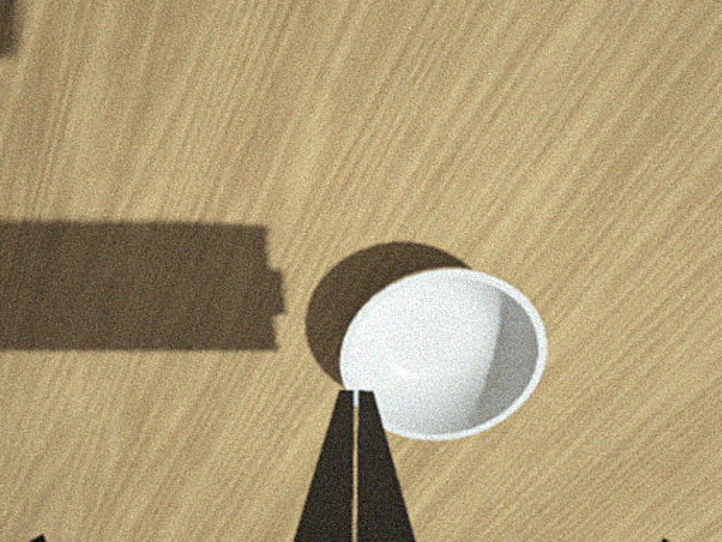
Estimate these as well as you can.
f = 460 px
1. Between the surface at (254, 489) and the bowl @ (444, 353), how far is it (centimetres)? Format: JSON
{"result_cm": 12.6}
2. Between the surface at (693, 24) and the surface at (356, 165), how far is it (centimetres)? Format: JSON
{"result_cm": 12.1}
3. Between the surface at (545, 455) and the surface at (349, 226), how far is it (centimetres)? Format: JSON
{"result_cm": 15.7}
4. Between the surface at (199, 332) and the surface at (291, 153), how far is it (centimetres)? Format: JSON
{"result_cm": 8.8}
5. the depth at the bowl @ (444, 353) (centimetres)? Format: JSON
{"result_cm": 19.9}
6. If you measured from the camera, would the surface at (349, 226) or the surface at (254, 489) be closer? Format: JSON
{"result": "surface at (349, 226)"}
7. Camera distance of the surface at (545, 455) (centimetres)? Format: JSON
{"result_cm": 23.1}
